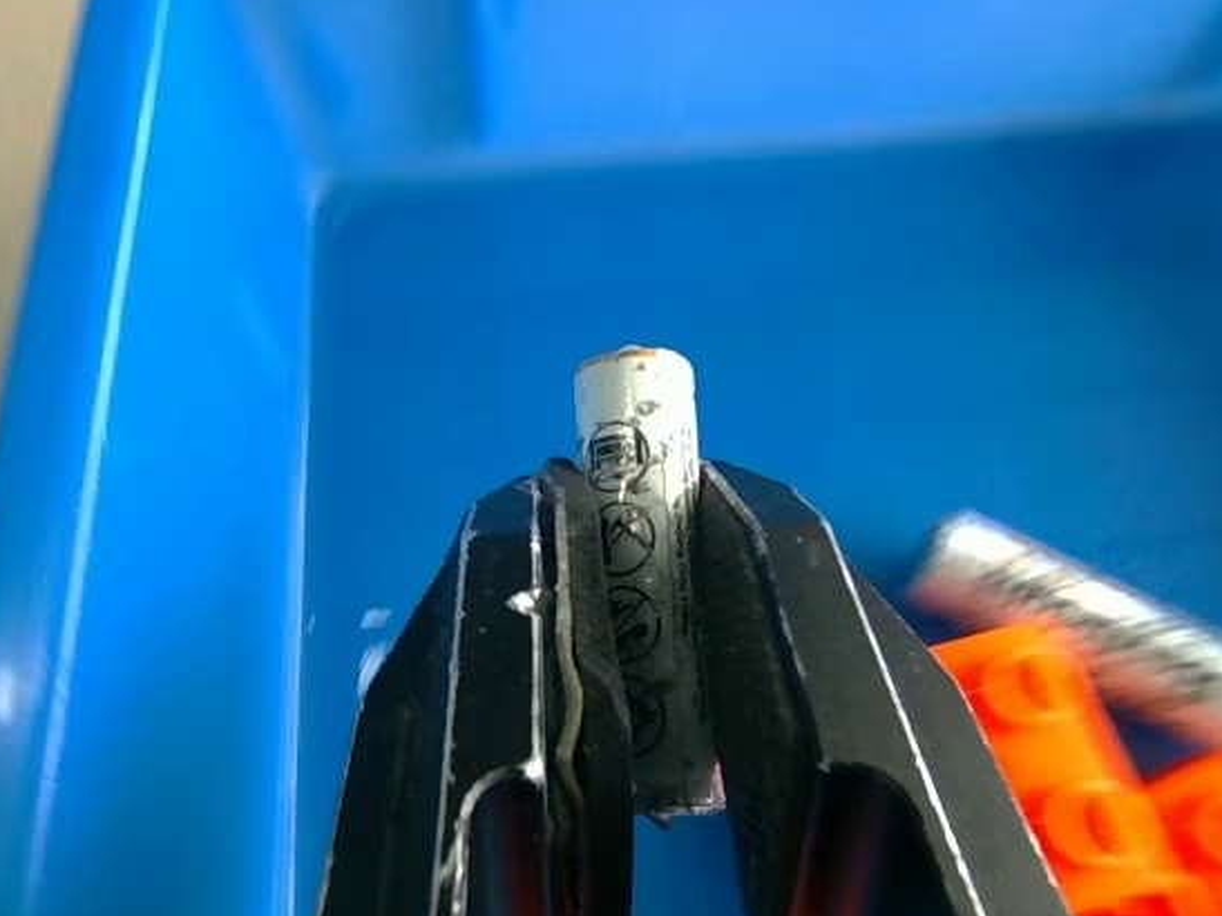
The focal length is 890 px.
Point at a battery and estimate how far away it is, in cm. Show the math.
Position in the image: (640, 459)
Edges: (631, 347), (663, 812)
Size in pixels = √((663 − 631)² + (812 − 347)²) = 466 px
Physical size ≈ 4.6 cm
Distance from the camera = focal length × physical size ÷ size in pixels = 890 × 4.6 ÷ 466 = 8.8 cm
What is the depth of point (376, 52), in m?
0.142
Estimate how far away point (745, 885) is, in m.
0.068
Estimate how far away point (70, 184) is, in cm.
9.7
